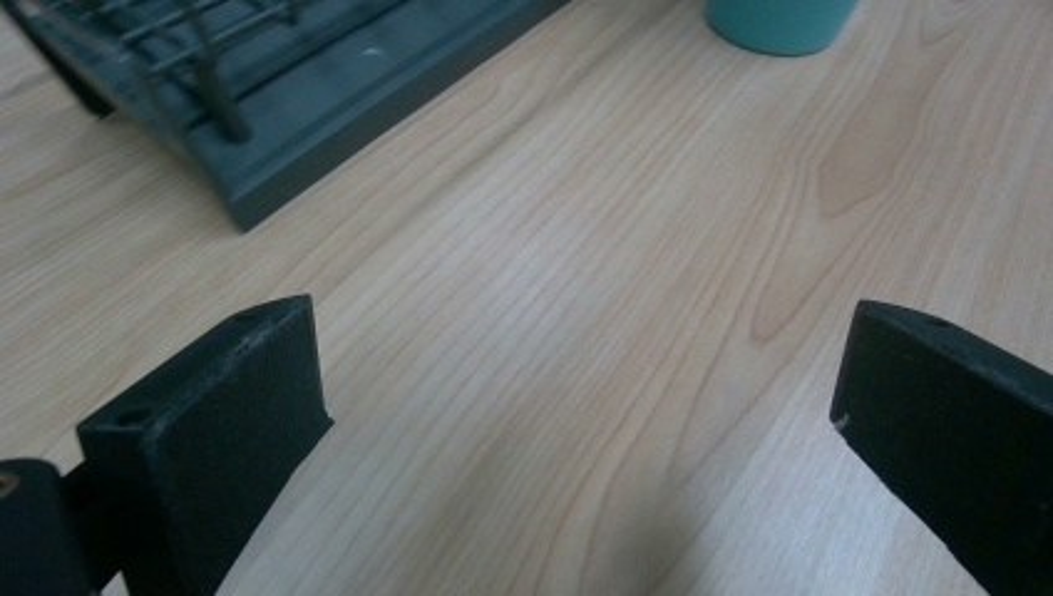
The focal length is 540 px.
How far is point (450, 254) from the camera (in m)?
0.168
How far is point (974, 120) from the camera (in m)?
0.207
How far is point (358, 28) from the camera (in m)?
0.199
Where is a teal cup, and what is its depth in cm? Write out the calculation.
Location: (781, 28)
Opposite edges: (714, 28), (840, 28)
Size in pixels = 840 - 714 = 126 px
Actual size ≈ 5.0 cm
Distance = focal length · actual size / size in pixels = 540 · 5.0 / 126 = 21.4 cm
